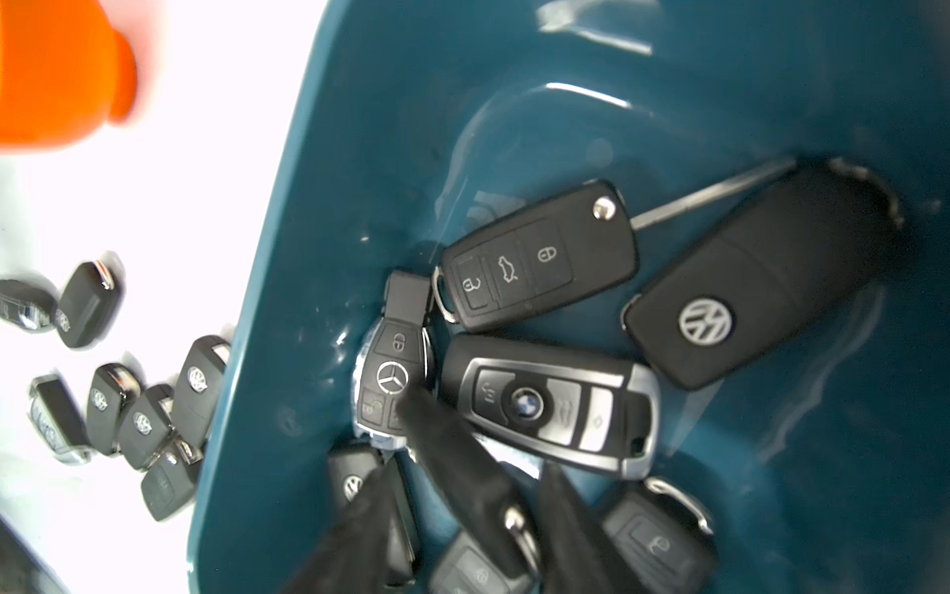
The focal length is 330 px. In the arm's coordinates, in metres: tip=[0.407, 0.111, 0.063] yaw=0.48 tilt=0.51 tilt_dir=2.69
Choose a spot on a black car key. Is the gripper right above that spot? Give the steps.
Black car key: pixel (473, 478)
Where the gripper would land: (463, 486)
Offset right in the image ≈ 0.006 m
Offset up in the image ≈ 0.009 m
Image right, in the arm's axes = (cos(yaw), sin(yaw)) = (cos(0.48), sin(0.48)) = (0.887, 0.462)
Image up, in the arm's axes = (-sin(yaw), cos(yaw)) = (-0.462, 0.887)
Move = offset right × image right + offset up × image up = 0.006 × (0.887, 0.462) + 0.009 × (-0.462, 0.887) = (0.001, 0.011) m
Target = tip + move = (0.407, 0.111) + (0.001, 0.011) = (0.408, 0.122) m
Distance to move = √(0.001² + 0.011²) = 0.011 m
Lined up (within 0.02 m)? 0.011 < 0.02, so yes
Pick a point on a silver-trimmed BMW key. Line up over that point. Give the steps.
Silver-trimmed BMW key: pixel (550, 407)
Where the gripper would land: (463, 486)
Offset right in the image ≈ 0.021 m
Offset up in the image ≈ 0.015 m
Image right, in the arm's axes = (cos(yaw), sin(yaw)) = (cos(0.48), sin(0.48)) = (0.887, 0.462)
Image up, in the arm's axes = (-sin(yaw), cos(yaw)) = (-0.462, 0.887)
Move = offset right × image right + offset up × image up = 0.021 × (0.887, 0.462) + 0.015 × (-0.462, 0.887) = (0.012, 0.023) m
Target = tip + move = (0.407, 0.111) + (0.012, 0.023) = (0.419, 0.134) m
Distance to move = √(0.012² + 0.023²) = 0.026 m
Lined up already (within 0.02 m)? 0.026 ≥ 0.02, so no
